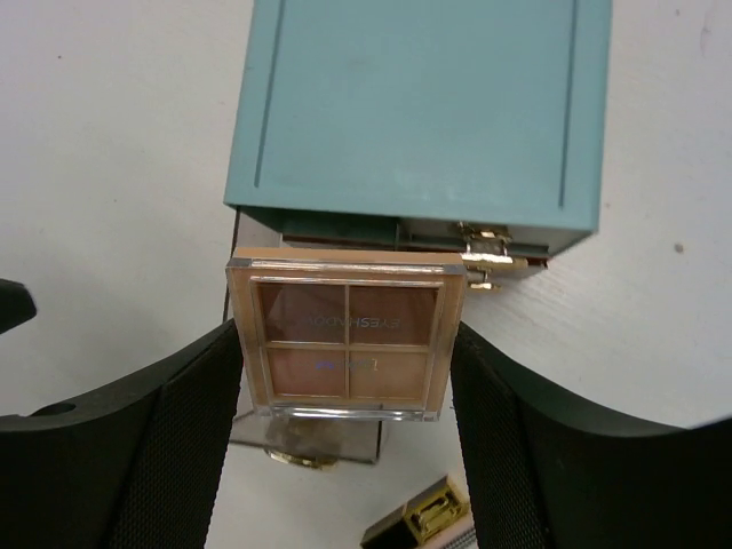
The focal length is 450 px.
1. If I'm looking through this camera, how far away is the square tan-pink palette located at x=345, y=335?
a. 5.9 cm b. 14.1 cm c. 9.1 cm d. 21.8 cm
b. 14.1 cm
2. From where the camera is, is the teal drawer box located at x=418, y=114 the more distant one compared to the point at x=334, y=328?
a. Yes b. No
a. Yes
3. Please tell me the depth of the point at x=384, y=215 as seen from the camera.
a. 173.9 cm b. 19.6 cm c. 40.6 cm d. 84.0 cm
b. 19.6 cm
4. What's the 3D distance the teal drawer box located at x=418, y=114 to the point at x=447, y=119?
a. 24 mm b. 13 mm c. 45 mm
b. 13 mm
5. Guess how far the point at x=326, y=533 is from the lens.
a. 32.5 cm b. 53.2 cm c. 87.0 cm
a. 32.5 cm
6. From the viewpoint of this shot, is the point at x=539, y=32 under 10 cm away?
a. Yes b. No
b. No
